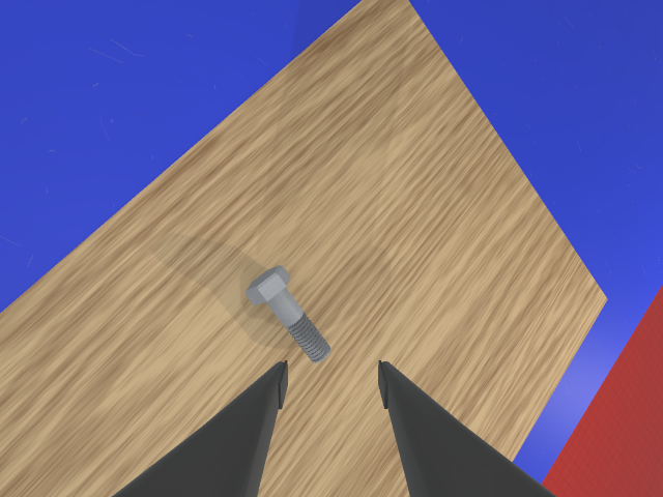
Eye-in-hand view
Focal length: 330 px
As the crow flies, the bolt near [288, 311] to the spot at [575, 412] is 33.5 cm.
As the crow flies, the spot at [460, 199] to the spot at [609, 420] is 174.1 cm.
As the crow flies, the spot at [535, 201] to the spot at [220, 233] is 28.3 cm.
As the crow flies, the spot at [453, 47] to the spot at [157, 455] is 36.2 cm.
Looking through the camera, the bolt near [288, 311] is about 20.5 cm away.
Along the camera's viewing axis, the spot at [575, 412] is 34.0 cm out.
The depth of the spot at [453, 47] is 27.3 cm.
